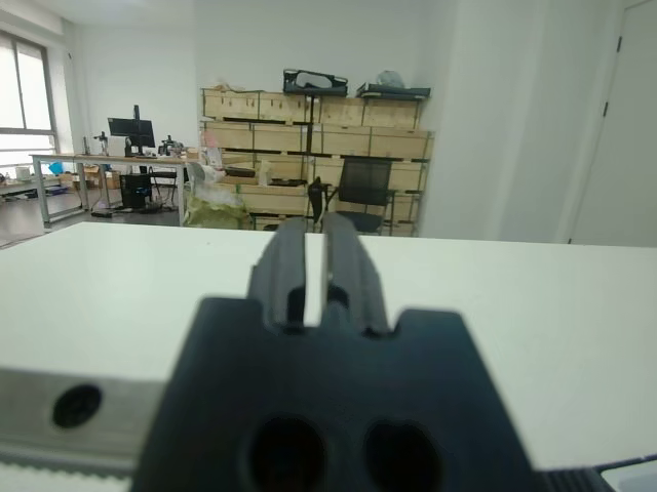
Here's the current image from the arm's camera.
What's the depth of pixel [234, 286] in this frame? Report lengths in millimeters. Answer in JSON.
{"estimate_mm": 403}
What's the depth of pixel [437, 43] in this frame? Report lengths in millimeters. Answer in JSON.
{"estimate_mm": 2394}
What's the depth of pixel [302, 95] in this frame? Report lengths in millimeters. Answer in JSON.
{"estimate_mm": 2686}
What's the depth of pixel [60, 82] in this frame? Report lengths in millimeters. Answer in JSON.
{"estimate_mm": 4188}
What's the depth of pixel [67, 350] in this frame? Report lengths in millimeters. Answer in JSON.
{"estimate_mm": 261}
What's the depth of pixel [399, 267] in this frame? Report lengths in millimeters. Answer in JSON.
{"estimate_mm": 506}
